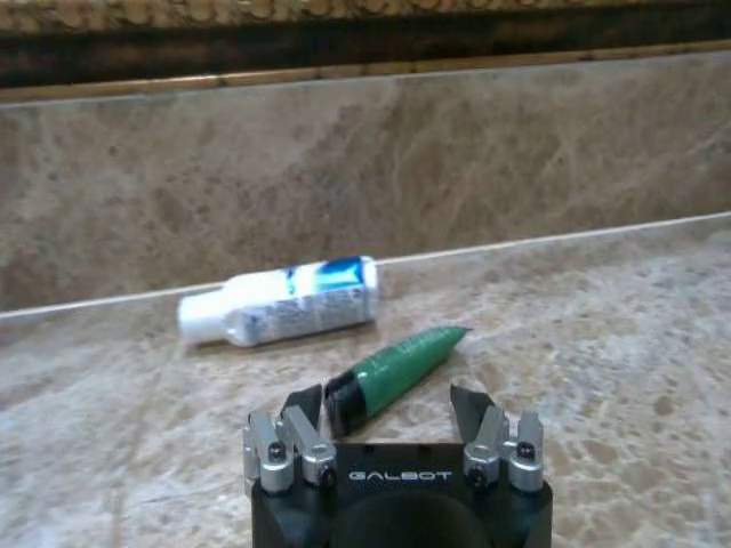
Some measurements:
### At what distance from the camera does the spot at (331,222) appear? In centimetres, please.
32.8 centimetres

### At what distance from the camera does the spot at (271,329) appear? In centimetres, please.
26.3 centimetres

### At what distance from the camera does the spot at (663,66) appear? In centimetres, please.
32.6 centimetres

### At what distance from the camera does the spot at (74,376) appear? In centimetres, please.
25.8 centimetres

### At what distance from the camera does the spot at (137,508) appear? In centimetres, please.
19.0 centimetres

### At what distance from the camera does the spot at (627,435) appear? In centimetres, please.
21.2 centimetres

